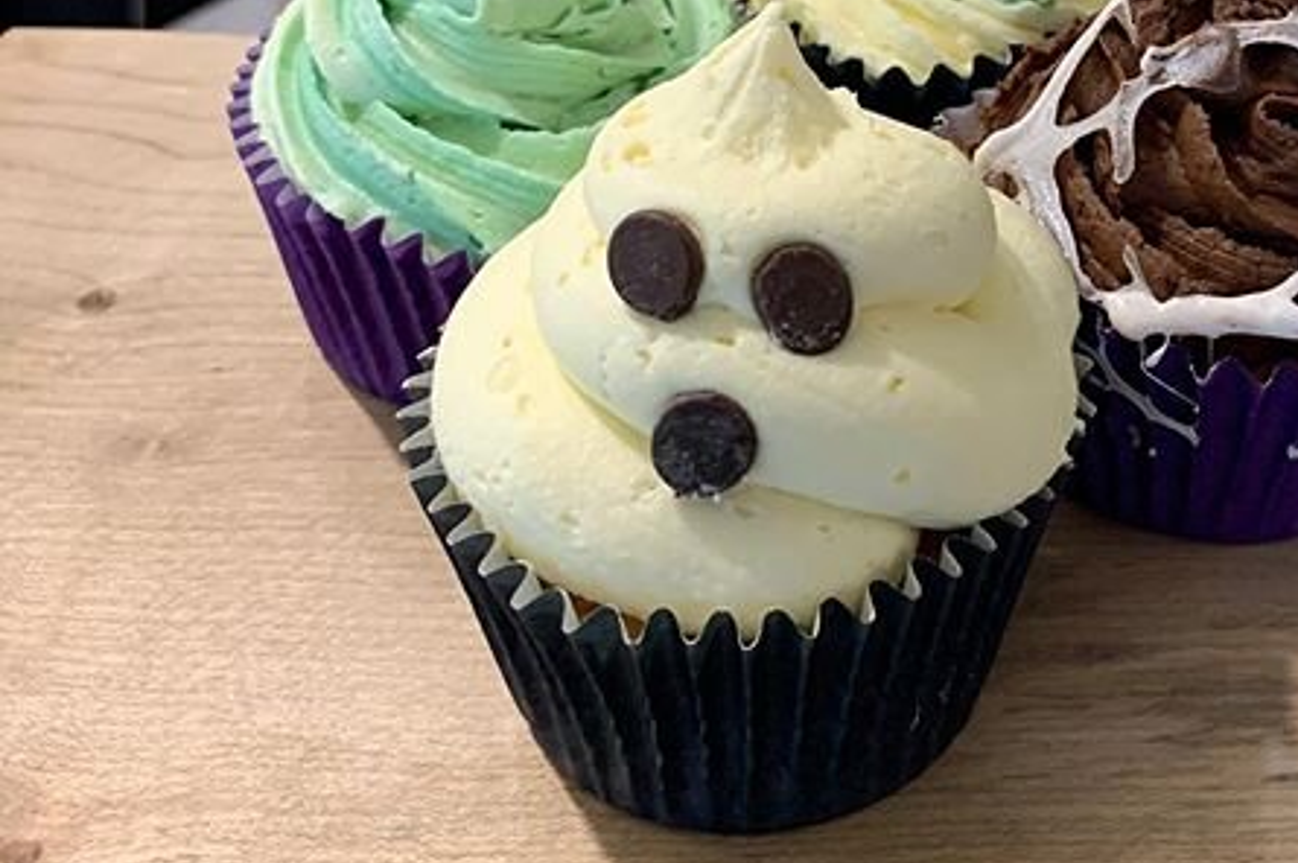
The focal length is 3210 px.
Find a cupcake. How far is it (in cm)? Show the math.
Position in the image: (754, 447)
Opposite edges: (684, 826), (783, 21)
Apparent span = sqrt((783 - 684)^2 + (826 - 21)^2) = 811 px
Real span: about 9.3 cm
Depth = focal length * real span / apparent span = 3210 * 9.3 / 811 = 36.8 cm
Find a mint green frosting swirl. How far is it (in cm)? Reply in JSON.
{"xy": [471, 56], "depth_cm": 42.9}
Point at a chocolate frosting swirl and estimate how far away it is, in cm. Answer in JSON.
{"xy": [1252, 164], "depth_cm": 41.2}
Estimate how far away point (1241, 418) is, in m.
0.414
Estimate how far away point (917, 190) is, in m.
0.367
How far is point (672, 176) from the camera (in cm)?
36.6
